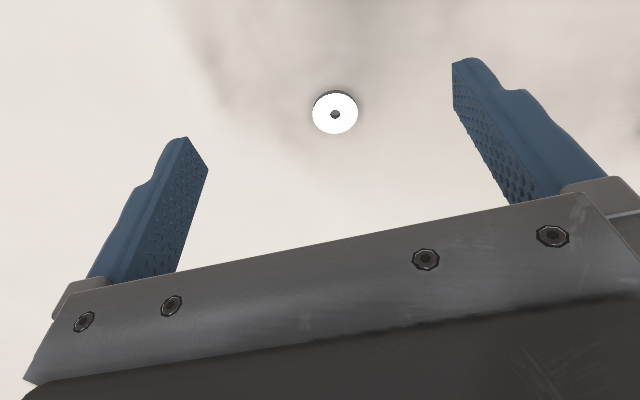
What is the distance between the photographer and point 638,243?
6.7 cm

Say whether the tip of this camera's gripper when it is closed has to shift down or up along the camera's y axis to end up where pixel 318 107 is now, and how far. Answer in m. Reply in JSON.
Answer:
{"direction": "up", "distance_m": 0.019}

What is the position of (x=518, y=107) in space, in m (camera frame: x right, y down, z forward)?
(0.058, -0.027, 0.104)

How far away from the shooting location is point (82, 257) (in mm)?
299

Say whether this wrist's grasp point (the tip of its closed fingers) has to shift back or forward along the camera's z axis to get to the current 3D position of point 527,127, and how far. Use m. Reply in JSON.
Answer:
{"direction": "back", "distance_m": 0.054}

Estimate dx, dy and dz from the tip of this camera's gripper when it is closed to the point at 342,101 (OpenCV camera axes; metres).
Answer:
(0.014, -0.022, 0.048)

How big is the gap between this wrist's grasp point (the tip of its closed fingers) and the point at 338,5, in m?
0.06

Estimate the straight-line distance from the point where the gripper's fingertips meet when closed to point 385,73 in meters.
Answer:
0.07

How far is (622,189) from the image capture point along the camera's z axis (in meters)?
0.07

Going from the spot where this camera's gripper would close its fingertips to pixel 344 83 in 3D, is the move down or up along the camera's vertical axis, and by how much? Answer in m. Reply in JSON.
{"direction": "up", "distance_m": 0.031}

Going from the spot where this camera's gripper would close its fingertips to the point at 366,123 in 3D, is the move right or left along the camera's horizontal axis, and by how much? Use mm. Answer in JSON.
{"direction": "right", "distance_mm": 29}

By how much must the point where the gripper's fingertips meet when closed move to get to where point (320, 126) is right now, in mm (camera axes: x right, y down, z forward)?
(2, -10, 59)

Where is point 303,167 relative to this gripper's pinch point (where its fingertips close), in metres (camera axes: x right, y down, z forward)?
(-0.010, 0.012, 0.085)

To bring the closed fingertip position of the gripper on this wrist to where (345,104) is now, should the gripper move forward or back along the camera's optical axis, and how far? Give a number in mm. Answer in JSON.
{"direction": "forward", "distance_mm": 50}

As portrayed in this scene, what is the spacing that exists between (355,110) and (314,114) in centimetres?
2.4

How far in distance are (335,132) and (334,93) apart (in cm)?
2.5

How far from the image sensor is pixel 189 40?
179 mm

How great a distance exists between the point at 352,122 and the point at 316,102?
0.03 m

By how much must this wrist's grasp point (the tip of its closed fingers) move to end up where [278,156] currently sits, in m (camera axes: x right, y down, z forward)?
(-0.026, 0.005, 0.079)

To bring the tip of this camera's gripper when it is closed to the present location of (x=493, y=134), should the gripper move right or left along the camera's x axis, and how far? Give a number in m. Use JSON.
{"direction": "right", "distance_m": 0.053}
